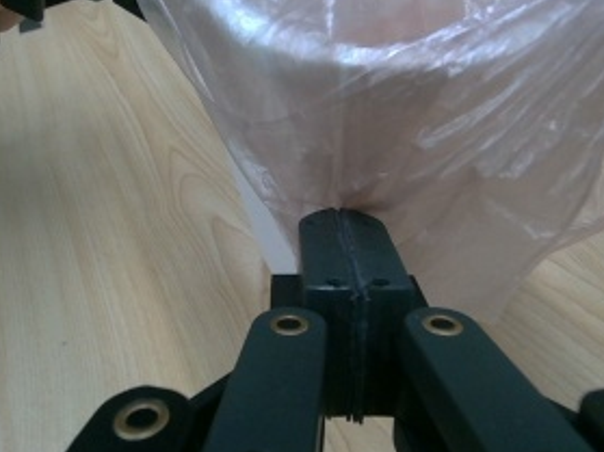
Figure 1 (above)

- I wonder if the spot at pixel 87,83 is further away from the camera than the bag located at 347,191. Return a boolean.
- true
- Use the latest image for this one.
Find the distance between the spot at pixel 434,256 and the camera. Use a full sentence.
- Seen from the camera, the spot at pixel 434,256 lies at a depth of 13.3 cm.
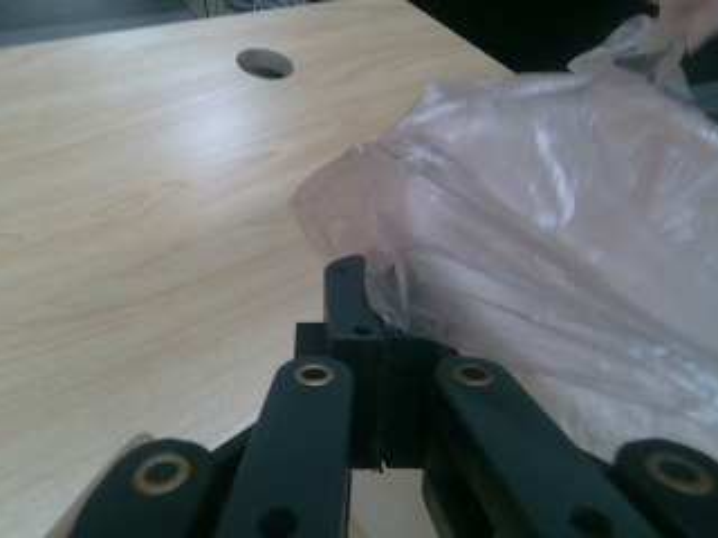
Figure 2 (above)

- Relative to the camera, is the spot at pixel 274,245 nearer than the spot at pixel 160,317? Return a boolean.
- false
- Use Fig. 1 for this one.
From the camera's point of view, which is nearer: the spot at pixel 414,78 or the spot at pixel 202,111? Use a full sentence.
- Of the spot at pixel 414,78 and the spot at pixel 202,111, the one in front from the camera's view is the spot at pixel 414,78.
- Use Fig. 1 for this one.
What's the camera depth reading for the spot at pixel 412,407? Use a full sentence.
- The spot at pixel 412,407 has a depth from the camera of 7.3 cm.
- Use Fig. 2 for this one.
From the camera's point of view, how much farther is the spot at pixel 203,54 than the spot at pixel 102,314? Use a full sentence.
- Measured from the camera, the spot at pixel 203,54 sits behind the spot at pixel 102,314 by 17.1 cm.
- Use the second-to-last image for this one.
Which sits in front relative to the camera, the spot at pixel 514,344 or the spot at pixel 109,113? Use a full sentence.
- Out of the spot at pixel 514,344 and the spot at pixel 109,113, closest to the camera is the spot at pixel 514,344.
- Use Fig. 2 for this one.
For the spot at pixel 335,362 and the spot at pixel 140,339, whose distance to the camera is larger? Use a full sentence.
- Of the pair the spot at pixel 335,362 and the spot at pixel 140,339, the one farther out is the spot at pixel 140,339.
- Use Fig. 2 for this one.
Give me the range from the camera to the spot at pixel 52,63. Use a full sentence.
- The depth at the spot at pixel 52,63 is 34.4 cm.
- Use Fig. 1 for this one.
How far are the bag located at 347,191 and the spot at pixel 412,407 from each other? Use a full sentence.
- The bag located at 347,191 and the spot at pixel 412,407 are 4.9 cm apart.
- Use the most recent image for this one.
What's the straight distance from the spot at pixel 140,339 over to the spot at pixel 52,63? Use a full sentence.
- The segment joining the spot at pixel 140,339 and the spot at pixel 52,63 has a length of 25.6 cm.
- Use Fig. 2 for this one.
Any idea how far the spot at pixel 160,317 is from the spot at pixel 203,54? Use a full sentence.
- Taking depth into account, the spot at pixel 160,317 and the spot at pixel 203,54 are 26.5 cm apart.
